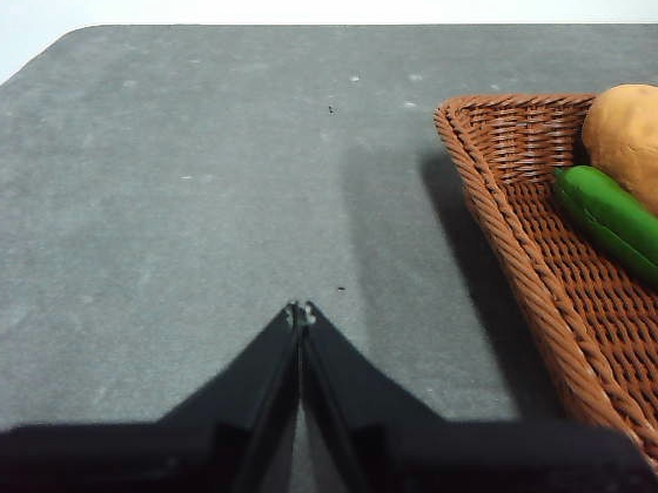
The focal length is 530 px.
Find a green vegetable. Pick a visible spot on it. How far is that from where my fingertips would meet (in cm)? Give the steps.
Where the fingertips would meet: pixel (299, 319), depth ≈ 13.3 cm
Green vegetable: pixel (616, 221), depth ≈ 29.8 cm
Forward = object depth - fingertip depth = 29.8 - 13.3 = 16.5 cm
Right of the fingertips ≈ 17.6 cm
Down from the fingertips ≈ -2.2 cm
Total distance = sqrt(forward^2 + right^2 + down^2) = sqrt(16.5^2 + 17.6^2 + (-2.2)^2) = 24.2 cm
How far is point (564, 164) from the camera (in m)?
0.379
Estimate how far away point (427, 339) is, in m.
0.272
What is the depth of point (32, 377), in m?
0.253
